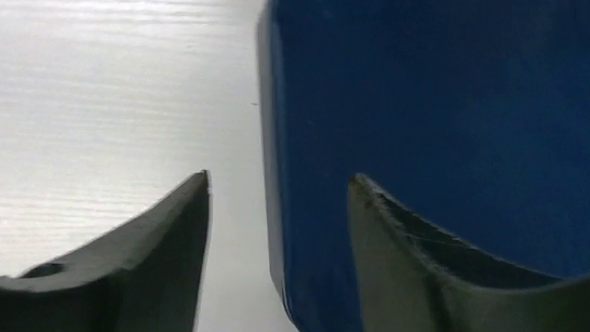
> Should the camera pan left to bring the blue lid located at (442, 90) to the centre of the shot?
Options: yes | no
no
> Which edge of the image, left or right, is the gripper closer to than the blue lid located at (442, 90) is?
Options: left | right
left
